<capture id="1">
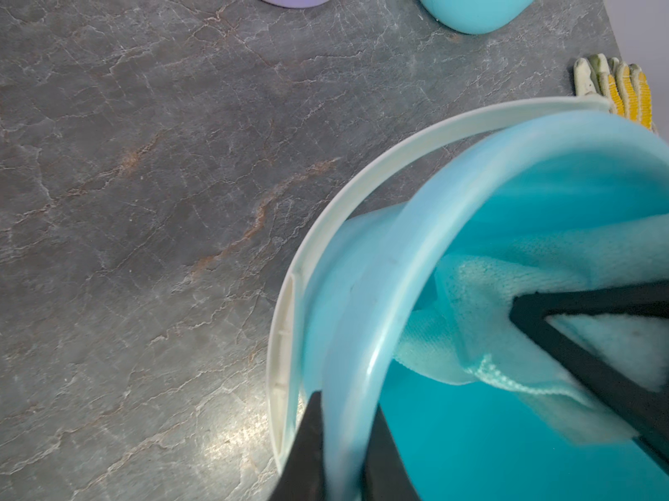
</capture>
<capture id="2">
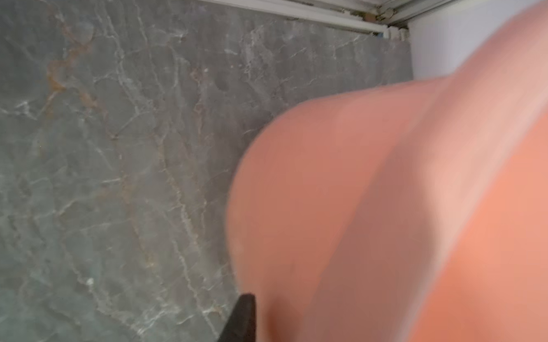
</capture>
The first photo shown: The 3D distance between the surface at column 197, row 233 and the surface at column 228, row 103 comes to 11.8 cm.
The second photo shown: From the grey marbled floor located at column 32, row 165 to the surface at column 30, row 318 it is 7.8 cm.
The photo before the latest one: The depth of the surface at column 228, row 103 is 26.2 cm.
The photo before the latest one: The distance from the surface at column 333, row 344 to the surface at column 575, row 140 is 8.8 cm.
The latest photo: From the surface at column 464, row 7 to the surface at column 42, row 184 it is 49.8 cm.
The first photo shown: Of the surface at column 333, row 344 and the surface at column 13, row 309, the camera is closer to the surface at column 333, row 344.
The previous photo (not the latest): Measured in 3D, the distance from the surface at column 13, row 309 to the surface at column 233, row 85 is 24.2 cm.
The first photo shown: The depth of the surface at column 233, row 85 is 26.5 cm.
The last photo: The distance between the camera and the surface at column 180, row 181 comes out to 20.4 cm.
